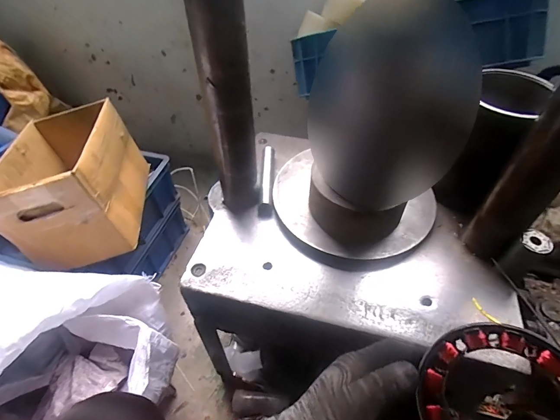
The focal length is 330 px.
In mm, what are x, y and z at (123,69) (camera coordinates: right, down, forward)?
(-528, -476, 1127)

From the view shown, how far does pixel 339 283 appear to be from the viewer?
470mm

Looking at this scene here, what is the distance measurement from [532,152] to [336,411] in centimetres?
35.1

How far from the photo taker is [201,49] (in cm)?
37.9

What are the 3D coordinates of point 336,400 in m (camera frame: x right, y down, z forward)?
(0.042, 0.142, 0.248)

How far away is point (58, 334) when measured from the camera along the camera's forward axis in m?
0.584

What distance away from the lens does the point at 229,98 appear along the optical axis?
0.425 meters

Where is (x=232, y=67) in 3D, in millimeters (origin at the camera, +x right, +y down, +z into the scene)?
(-56, -168, 393)

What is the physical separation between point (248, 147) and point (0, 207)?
43.9cm

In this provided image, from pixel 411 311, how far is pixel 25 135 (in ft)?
2.664

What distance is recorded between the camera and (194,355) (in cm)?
83.6

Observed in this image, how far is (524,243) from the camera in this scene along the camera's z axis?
42.9cm

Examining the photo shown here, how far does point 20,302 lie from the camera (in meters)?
0.539

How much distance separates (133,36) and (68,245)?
2.405 ft

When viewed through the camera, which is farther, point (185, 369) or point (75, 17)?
point (75, 17)

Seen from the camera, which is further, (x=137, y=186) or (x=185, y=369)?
(x=185, y=369)

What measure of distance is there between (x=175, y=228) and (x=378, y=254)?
2.269ft

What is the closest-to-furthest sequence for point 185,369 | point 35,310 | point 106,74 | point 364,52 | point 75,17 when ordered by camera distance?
point 364,52
point 35,310
point 185,369
point 75,17
point 106,74

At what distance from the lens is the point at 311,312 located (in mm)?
448

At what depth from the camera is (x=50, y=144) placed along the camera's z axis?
30.12 inches

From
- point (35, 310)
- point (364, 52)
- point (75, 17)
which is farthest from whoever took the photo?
point (75, 17)

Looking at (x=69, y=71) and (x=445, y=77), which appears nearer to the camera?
(x=445, y=77)

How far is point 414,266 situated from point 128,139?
26.45 inches
